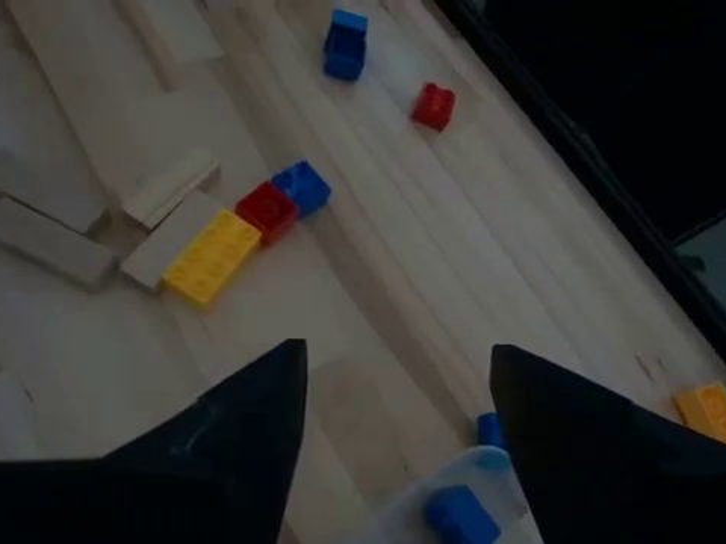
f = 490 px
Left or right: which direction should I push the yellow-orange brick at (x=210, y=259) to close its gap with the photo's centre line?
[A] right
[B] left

[A] right

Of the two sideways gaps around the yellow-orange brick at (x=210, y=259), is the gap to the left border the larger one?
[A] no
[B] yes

[A] no

